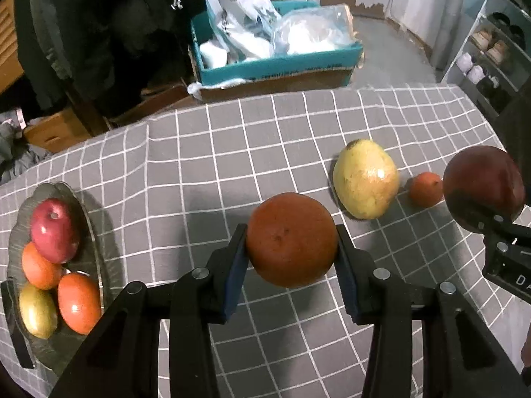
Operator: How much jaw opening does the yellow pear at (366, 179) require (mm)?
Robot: I'd put it at 69 mm.
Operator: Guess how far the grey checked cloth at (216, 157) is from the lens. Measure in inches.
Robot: Looks like 9.9 in.
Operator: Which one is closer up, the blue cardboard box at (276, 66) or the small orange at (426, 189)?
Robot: The small orange is closer.
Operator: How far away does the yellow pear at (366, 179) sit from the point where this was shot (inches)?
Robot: 8.1 in or so.
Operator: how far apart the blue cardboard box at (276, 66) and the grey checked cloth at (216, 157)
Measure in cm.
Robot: It comes to 24.3 cm.
